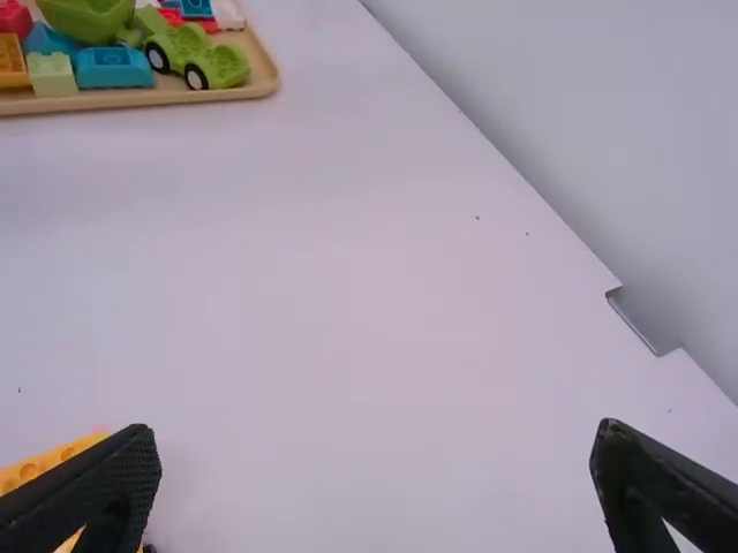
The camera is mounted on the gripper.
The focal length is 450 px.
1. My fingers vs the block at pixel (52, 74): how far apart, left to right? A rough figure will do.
Left 10 inches
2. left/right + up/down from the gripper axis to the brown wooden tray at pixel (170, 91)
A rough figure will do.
Left 7 inches and up 2 inches
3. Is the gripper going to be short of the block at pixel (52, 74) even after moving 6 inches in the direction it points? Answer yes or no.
Yes
